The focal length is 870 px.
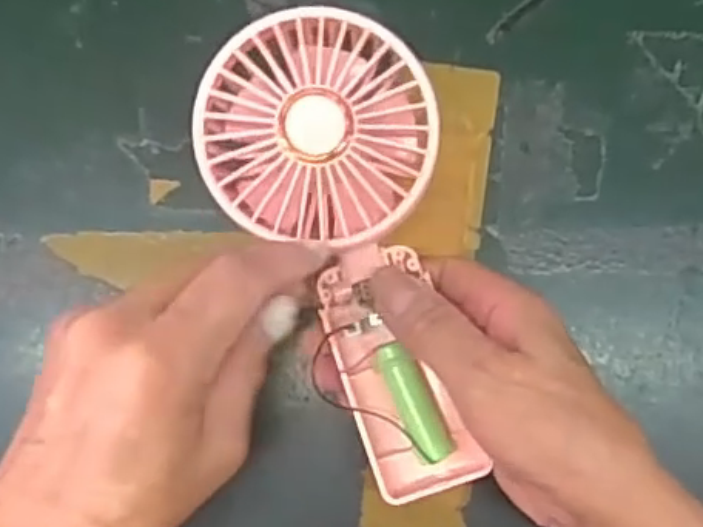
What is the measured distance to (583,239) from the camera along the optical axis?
36.5 cm

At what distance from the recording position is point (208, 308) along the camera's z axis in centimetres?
26.3

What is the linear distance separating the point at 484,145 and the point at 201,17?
0.13 m

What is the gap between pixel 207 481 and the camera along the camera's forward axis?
0.916 feet

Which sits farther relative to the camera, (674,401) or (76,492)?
(674,401)

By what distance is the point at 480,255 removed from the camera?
363mm

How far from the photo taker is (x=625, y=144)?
366 mm

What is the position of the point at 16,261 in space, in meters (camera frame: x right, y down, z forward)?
(-0.133, 0.000, 0.364)

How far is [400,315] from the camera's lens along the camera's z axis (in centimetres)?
31.3

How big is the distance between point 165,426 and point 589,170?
0.682 ft

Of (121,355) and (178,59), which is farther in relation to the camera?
(178,59)

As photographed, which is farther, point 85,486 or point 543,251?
point 543,251

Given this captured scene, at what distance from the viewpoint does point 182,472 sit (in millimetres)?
269

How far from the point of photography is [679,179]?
366mm

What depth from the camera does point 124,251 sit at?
365 mm

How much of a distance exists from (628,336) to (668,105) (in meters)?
0.10

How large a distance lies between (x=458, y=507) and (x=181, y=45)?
22.0cm

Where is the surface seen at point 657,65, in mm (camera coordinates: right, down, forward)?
(129, -83, 368)

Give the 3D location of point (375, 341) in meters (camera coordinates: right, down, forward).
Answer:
(0.009, 0.030, 0.332)

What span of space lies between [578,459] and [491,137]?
0.15 metres

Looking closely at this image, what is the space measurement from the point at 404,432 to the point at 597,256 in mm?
113
